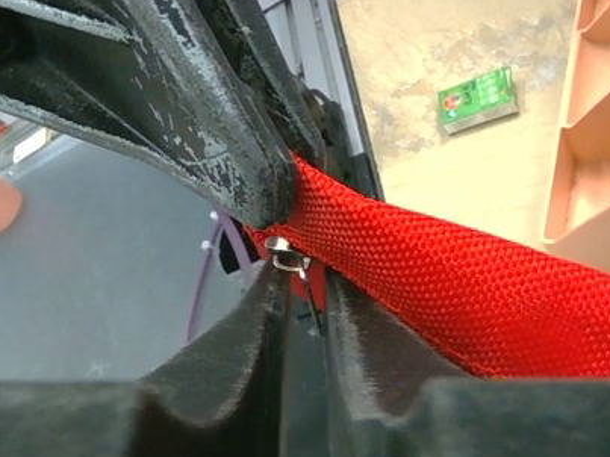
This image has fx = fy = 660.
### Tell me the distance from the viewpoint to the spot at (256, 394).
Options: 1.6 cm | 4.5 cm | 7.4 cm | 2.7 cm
7.4 cm

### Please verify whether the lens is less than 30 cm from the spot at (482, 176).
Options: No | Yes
No

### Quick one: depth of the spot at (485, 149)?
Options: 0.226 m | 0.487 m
0.487 m

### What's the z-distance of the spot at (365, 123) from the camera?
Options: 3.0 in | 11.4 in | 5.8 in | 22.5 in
22.5 in

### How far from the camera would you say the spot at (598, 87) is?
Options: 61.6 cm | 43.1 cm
43.1 cm

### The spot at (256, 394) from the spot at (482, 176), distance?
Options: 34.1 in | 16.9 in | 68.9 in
16.9 in

